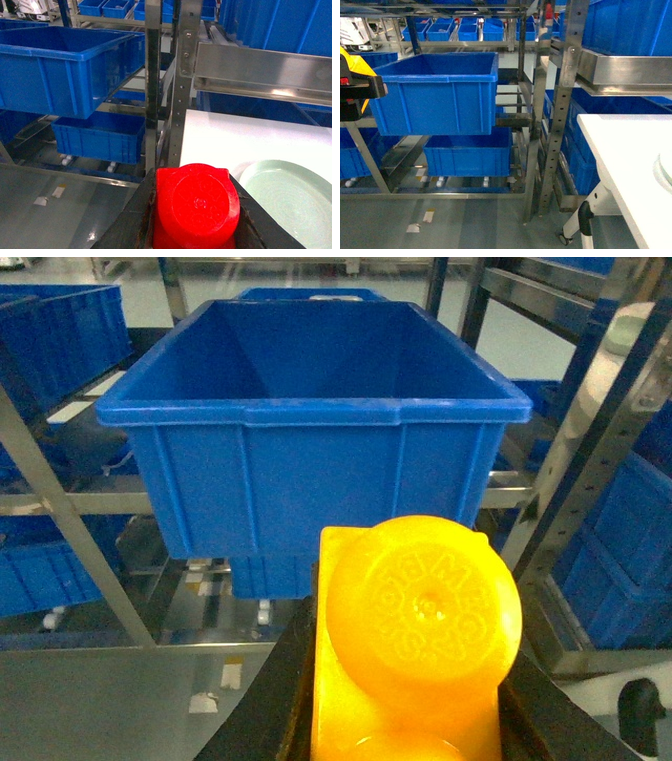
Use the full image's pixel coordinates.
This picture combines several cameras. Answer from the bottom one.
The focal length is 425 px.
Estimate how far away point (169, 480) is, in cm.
37.1
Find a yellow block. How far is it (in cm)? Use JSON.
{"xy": [414, 636], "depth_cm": 6.3}
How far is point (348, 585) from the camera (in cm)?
6.7
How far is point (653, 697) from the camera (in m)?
0.619
